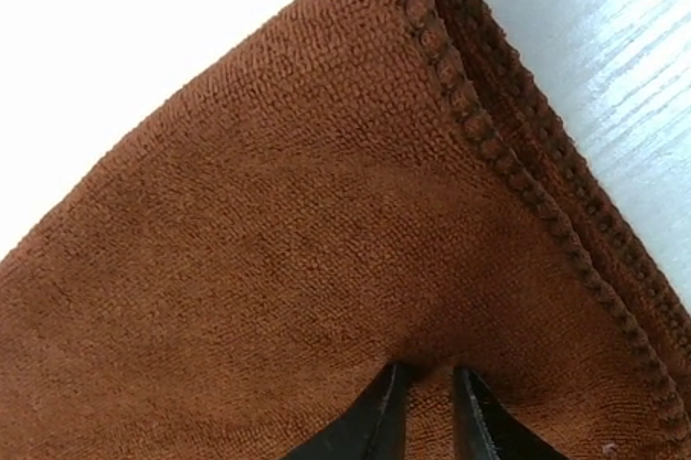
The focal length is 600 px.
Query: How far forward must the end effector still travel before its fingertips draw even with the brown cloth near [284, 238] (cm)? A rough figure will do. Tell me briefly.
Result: Roughly 1 cm.
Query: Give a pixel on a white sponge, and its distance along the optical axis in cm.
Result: I can't see the white sponge here.
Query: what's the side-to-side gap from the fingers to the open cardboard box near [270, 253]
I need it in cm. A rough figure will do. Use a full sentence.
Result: I don't see the open cardboard box anywhere in the frame.
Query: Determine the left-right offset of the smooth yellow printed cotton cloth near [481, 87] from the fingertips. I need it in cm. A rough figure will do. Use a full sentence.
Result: The camera can't see the smooth yellow printed cotton cloth from here.
